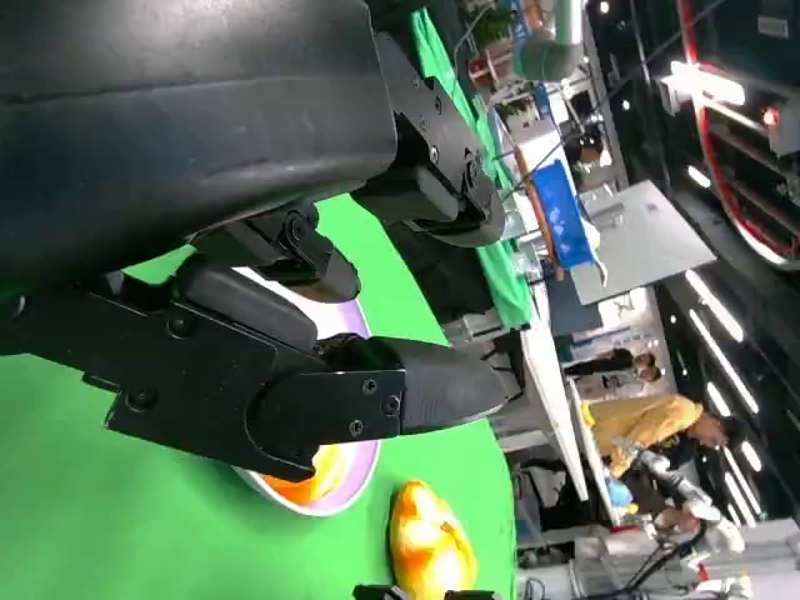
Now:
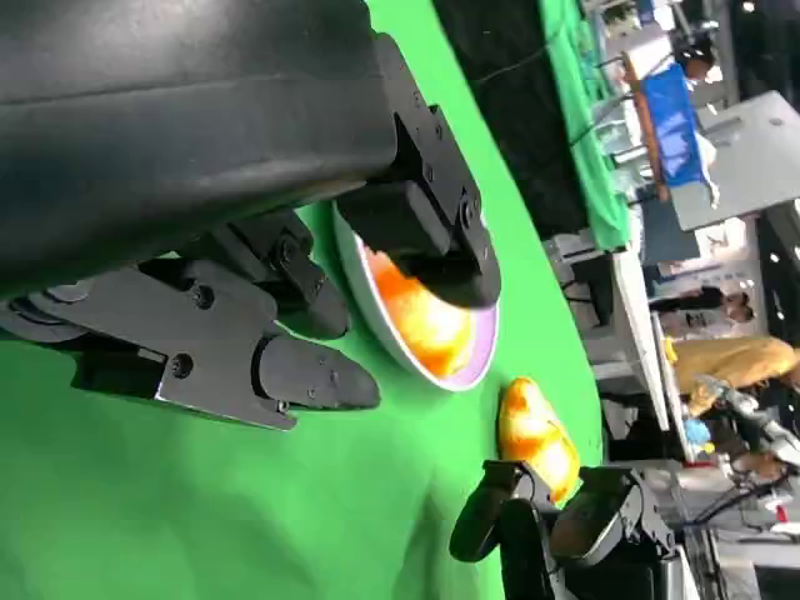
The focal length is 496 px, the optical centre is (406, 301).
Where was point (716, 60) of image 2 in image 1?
[605, 148]
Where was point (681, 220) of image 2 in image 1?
[580, 296]
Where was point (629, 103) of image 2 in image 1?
[521, 193]
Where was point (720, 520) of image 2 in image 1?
[649, 584]
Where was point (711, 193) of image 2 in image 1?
[601, 272]
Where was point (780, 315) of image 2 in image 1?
[684, 372]
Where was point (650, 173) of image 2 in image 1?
[547, 253]
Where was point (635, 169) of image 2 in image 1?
[532, 252]
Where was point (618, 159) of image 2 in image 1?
[519, 240]
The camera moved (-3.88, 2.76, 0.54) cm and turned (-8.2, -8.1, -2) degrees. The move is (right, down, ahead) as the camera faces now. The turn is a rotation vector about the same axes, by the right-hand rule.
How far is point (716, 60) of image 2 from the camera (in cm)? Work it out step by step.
Match in image 1: (605, 148)
Lens distortion: small
With the camera's turn undone = (605, 148) rotated by (8.2, 8.1, 2) degrees = (715, 60)
Parallax in x = 715 - 716 = -1 px, too small to triangulate
Depth by eye ~ 499.1 cm
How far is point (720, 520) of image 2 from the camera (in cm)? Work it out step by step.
Match in image 1: (649, 584)
Lens distortion: small
With the camera's turn undone = (649, 584) rotated by (8.2, 8.1, 2) degrees = (712, 524)
Parallax in x = 712 - 720 = -8 px, too small to triangulate
Depth by eye ~ 223.1 cm
